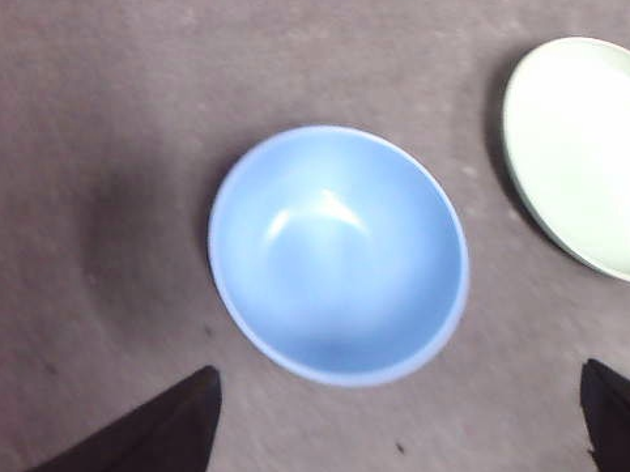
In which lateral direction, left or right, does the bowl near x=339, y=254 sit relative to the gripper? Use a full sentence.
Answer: The side of the gripper that the bowl is on is the left.
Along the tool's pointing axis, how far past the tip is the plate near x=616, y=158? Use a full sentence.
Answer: The fingertips would draw even with the plate after a forward move of 35.7 cm.
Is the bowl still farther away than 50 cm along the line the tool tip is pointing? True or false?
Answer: False.
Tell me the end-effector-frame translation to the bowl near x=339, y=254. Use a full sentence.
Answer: Shift 3.9 cm to the left, 6.1 cm down and 22.0 cm forward.
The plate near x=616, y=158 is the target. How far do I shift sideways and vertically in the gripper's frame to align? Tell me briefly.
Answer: Shift 16.7 cm to the right and 3.5 cm down.
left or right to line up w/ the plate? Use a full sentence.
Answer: Horizontally, the plate is offset from the gripper to the right.
